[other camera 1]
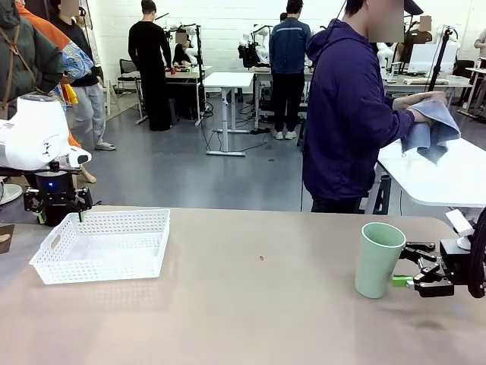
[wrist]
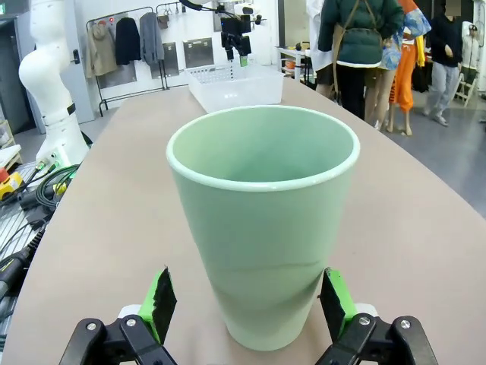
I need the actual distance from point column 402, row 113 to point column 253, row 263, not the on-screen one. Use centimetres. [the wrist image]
approximately 347.7 cm
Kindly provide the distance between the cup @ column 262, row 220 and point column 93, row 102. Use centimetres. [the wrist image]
approximately 418.8 cm
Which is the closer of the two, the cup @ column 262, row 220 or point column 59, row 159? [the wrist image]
the cup @ column 262, row 220
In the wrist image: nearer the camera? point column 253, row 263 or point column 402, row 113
point column 253, row 263
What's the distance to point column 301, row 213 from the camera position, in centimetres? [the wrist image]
approximately 9.3 cm
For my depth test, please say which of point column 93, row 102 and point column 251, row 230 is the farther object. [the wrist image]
point column 93, row 102
